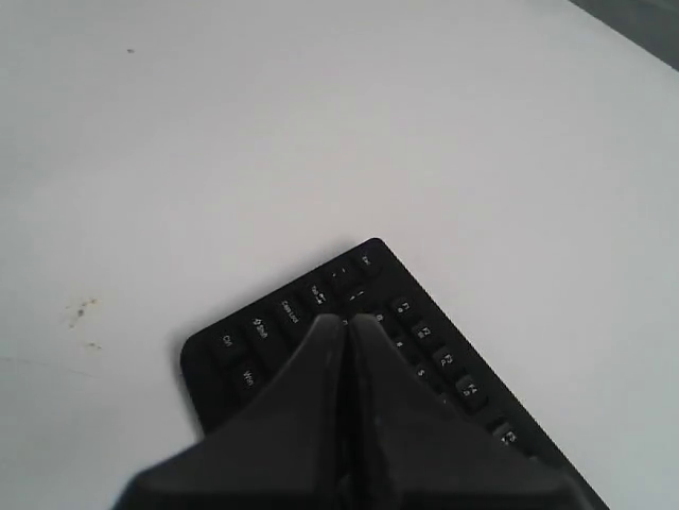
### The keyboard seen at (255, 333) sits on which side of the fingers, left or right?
For the keyboard seen at (255, 333), it's left.

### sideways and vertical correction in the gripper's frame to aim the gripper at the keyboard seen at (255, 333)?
It's 47 millimeters left and 82 millimeters down.

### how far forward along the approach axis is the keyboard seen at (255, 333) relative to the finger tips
About 156 millimeters, forward only.

